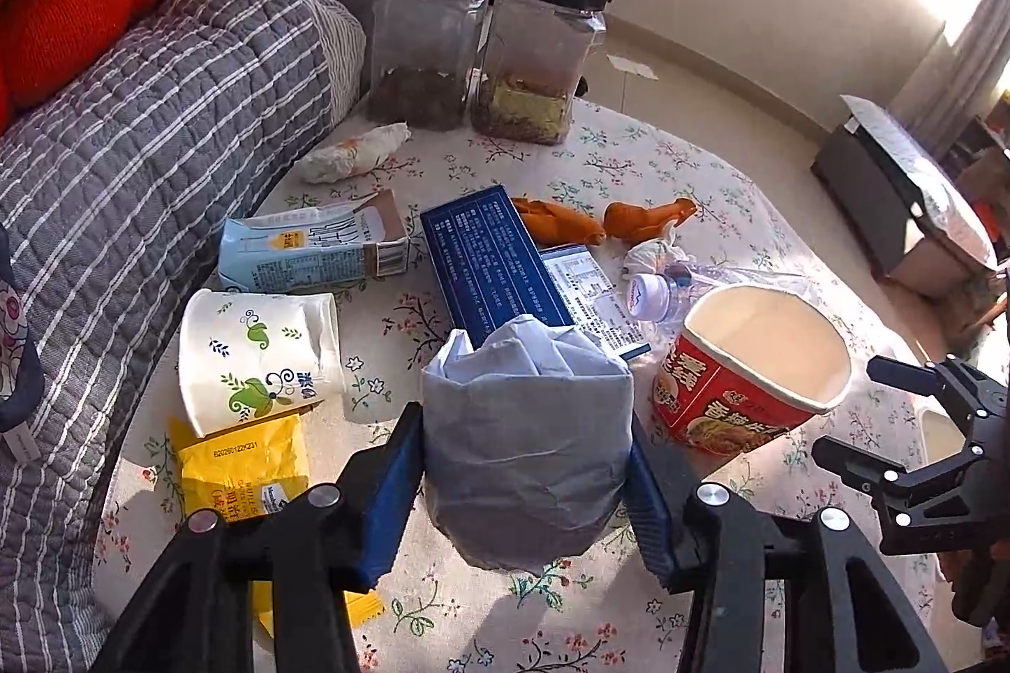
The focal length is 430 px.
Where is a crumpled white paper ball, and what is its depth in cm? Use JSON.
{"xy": [528, 404], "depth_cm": 9.4}
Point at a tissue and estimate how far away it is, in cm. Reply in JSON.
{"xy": [353, 156], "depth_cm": 29.5}
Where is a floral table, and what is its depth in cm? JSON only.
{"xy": [528, 648], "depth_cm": 16.6}
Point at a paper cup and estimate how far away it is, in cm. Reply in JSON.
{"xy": [262, 355], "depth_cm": 17.2}
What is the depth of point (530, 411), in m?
0.094
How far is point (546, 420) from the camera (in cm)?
9.4
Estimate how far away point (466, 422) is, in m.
0.095
